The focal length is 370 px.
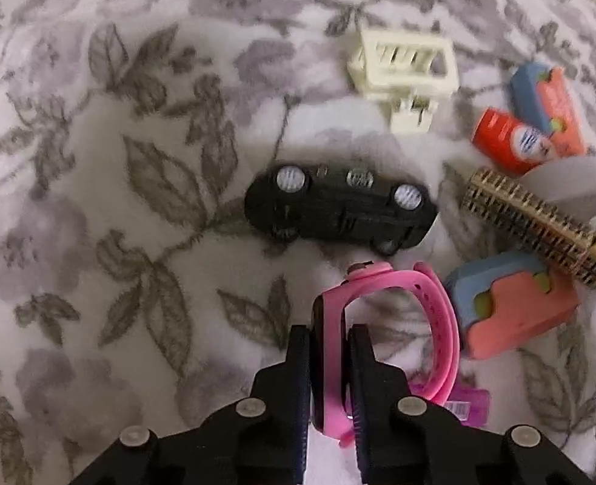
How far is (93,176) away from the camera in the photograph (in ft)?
0.51

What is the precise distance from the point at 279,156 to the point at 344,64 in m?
0.07

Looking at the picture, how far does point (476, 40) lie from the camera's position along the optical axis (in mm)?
202

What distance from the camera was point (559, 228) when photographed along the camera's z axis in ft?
0.42

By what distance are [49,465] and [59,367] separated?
0.05 m

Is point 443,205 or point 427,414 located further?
point 443,205

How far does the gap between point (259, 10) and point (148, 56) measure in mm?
71

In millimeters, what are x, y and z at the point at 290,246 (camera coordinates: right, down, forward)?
(-3, 2, 155)

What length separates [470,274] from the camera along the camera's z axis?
5.57 inches

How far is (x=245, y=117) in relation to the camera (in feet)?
0.56

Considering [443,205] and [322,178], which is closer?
[322,178]

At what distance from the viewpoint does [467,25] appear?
0.676 feet

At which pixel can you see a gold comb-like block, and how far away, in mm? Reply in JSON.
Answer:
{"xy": [538, 218], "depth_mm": 135}

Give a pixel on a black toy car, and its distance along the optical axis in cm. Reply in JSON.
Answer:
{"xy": [341, 206], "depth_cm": 13.4}

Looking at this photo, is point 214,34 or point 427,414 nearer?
point 427,414

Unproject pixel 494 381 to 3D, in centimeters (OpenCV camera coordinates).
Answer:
(8.9, 6.4, 14.5)

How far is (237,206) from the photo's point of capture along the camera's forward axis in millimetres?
158

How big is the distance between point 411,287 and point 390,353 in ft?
0.12

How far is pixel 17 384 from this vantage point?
127 mm

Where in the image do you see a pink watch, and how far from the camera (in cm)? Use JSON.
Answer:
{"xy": [387, 328], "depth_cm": 14.9}
